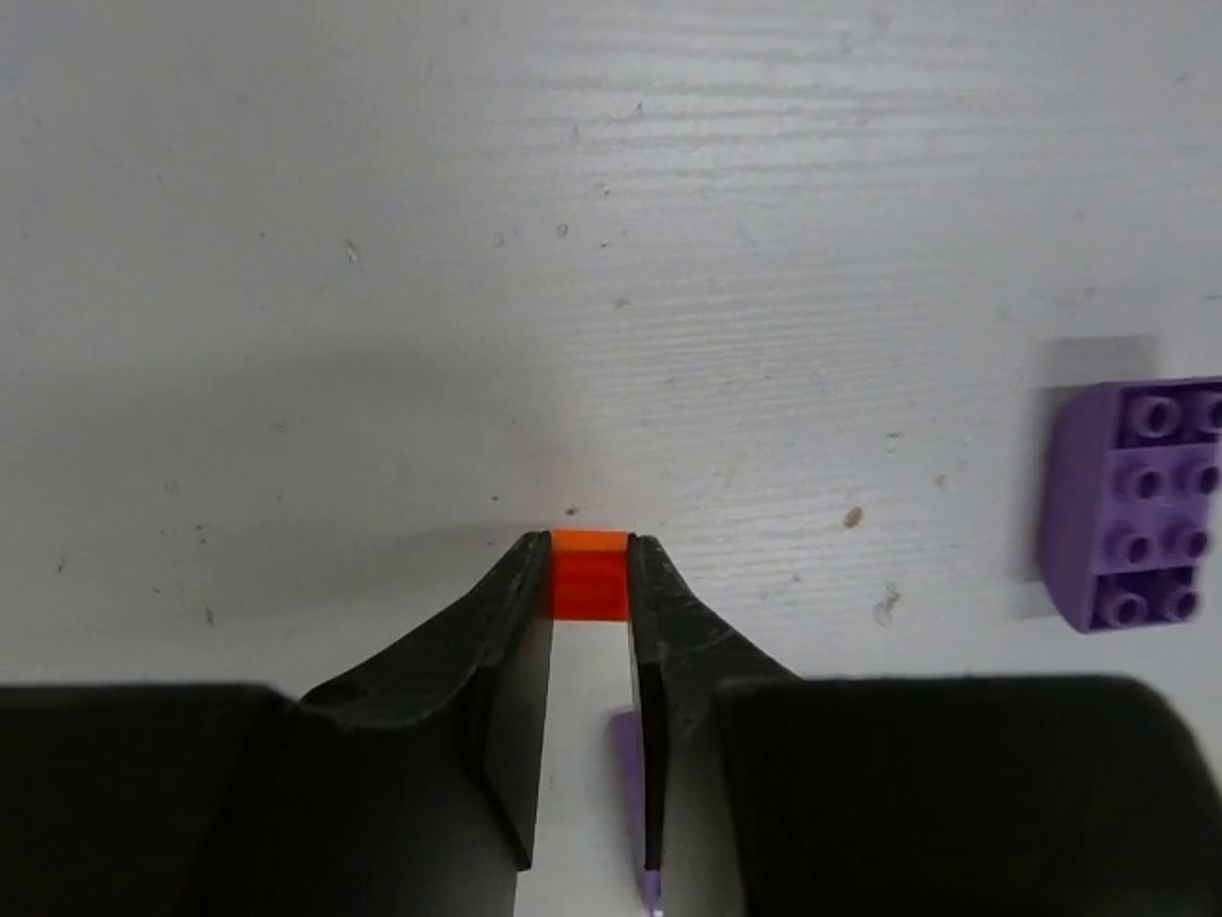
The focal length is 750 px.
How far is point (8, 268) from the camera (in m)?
0.14
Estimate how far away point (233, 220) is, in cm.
14.9
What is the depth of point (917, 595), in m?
0.19
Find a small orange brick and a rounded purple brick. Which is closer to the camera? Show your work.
Small orange brick: pixel (590, 577), depth ≈ 14.9 cm
Rounded purple brick: pixel (1138, 507), depth ≈ 17.5 cm
Compare the depths: 14.9 < 17.5
Answer: small orange brick
